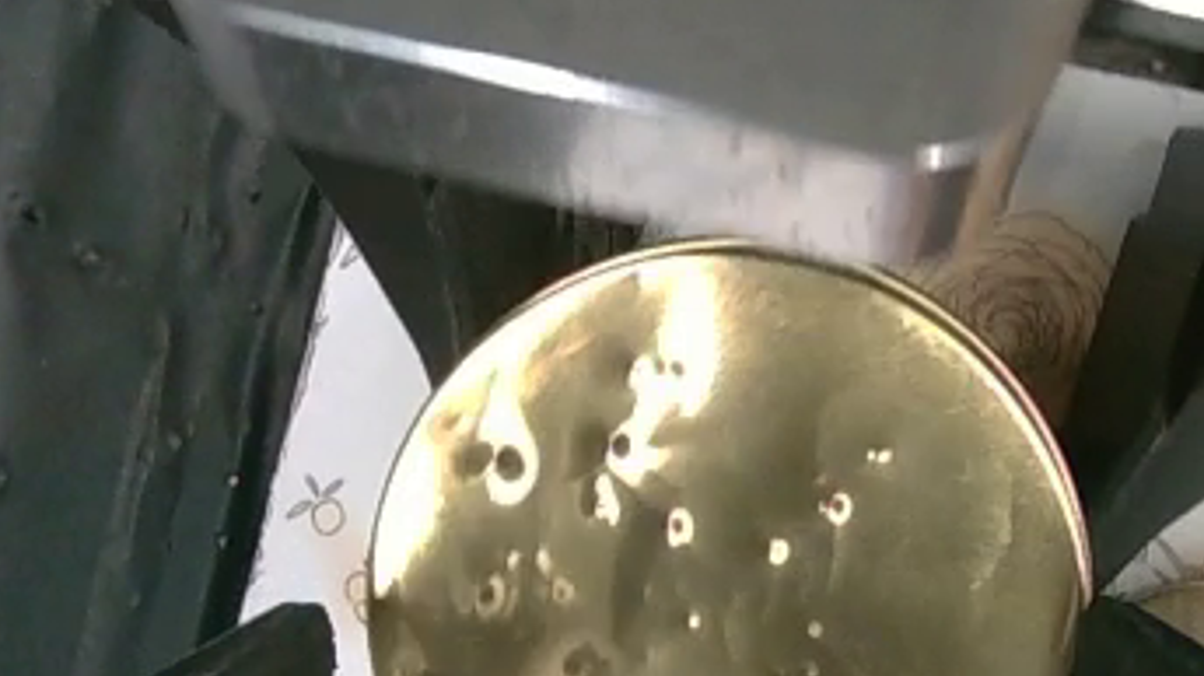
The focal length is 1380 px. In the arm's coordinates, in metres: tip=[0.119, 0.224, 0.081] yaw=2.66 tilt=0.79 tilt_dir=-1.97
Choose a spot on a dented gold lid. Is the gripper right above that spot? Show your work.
Dented gold lid: at (733, 548)
Where the gripper would land: (705, 630)
Gap right in the picture: about 0.003 m
Gap up in the picture: about 0.009 m
Picture right, in the arm's axes = (cos(yaw), sin(yaw)) = (cos(2.66), sin(2.66)) = (-0.886, 0.463)
Picture up, in the arm's axes = (-sin(yaw), cos(yaw)) = (-0.463, -0.886)
Move = gap right * picture right + gap up * picture up = 0.003 * (-0.886, 0.463) + 0.009 * (-0.463, -0.886) = (-0.007, -0.007) m
Goal = tip + move = (0.119, 0.224) + (-0.007, -0.007) = (0.112, 0.217) m
Length of the move = sqrt((-0.007)^2 + (-0.007)^2) = 0.010 m
Lined up (within 0.02 m)? 0.010 < 0.02, so yes
